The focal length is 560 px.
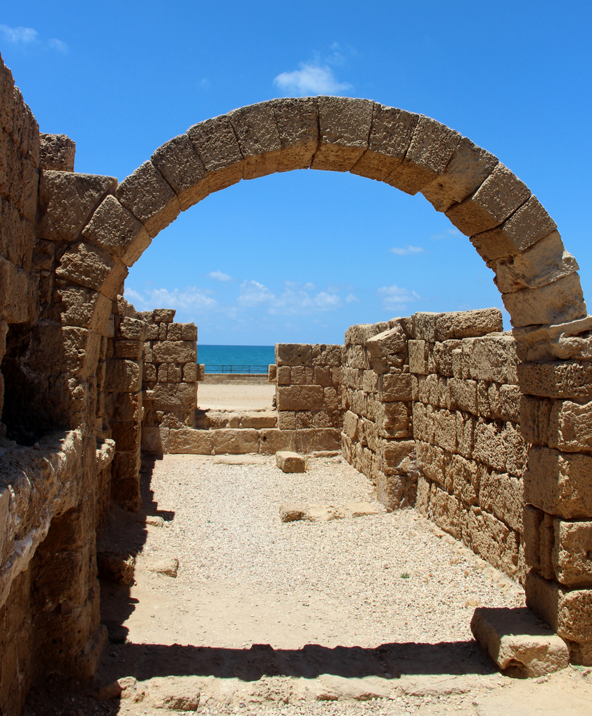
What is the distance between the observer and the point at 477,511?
20.7 ft

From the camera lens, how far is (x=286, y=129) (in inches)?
165

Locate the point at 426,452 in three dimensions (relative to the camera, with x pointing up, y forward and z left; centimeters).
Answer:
(-134, 792, -185)

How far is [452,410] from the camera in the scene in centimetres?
700

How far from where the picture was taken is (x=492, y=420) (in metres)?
5.99

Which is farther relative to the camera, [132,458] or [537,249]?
[132,458]

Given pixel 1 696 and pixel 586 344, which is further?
pixel 586 344

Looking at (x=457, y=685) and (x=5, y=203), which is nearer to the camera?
(x=5, y=203)

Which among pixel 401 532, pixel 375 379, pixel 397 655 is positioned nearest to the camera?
pixel 397 655

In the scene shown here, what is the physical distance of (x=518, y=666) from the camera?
4.11 metres

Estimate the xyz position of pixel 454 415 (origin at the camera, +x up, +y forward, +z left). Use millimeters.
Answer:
(-718, 6897, -1962)

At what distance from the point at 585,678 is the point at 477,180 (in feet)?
12.4

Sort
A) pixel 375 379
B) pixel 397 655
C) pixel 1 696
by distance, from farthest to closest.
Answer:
1. pixel 375 379
2. pixel 397 655
3. pixel 1 696

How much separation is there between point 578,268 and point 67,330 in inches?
151

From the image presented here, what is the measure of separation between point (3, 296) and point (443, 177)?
322 centimetres

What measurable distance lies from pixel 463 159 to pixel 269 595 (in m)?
4.47

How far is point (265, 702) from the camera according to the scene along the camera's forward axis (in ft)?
12.4

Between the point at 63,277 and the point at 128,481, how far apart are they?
4440 millimetres

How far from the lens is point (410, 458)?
27.4 ft

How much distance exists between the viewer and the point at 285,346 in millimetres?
12542

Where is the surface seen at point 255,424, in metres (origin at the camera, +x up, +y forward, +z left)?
(-1.50, 12.45, 0.90)

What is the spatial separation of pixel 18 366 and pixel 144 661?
2367 millimetres

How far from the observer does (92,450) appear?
4257mm
